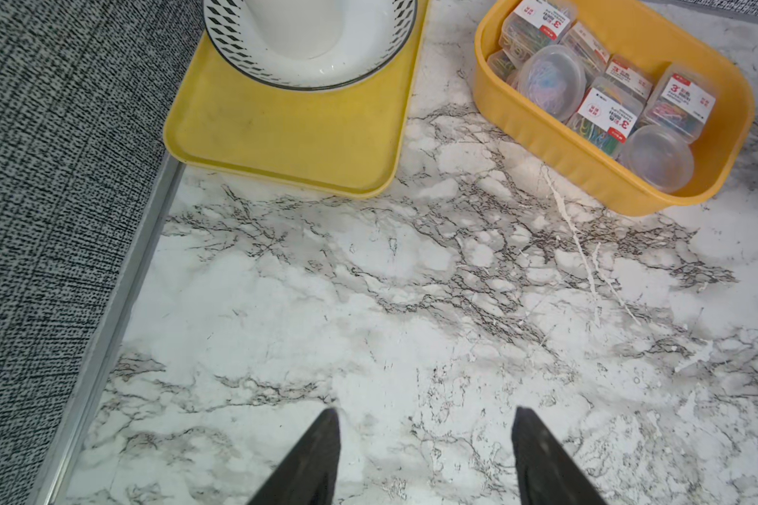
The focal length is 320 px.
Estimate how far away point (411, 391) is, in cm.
26.6
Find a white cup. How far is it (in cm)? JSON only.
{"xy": [292, 4], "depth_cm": 26.7}
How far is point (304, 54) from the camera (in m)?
0.316
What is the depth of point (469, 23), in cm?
36.4
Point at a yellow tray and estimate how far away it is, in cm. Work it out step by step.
Position in the image: (637, 34)
Endpoints: (557, 170), (659, 15)
Apparent size = sqrt((659 - 557)^2 + (170 - 15)^2) = 186 px
Actual size: about 17.0 cm
Depth = focal length * actual size / apparent size = 320 * 17.0 / 186 = 29.2 cm
